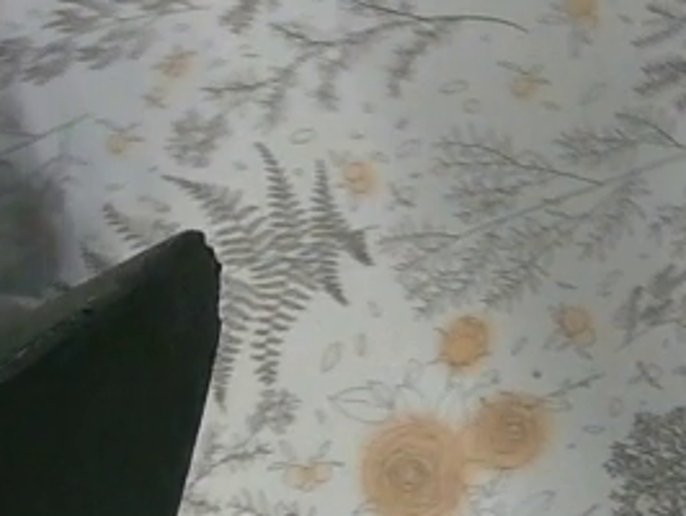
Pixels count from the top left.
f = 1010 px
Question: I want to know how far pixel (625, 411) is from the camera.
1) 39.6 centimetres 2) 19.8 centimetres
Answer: 1

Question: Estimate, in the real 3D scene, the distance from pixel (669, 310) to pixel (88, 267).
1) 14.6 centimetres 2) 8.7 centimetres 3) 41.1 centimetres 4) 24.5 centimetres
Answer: 4

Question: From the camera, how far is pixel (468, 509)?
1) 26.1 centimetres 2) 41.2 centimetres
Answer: 2

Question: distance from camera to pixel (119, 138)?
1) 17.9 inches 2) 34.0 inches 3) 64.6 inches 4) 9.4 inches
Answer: 1

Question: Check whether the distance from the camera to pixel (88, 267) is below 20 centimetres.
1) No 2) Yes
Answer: 1

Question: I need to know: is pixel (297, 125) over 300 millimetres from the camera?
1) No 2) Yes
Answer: 2

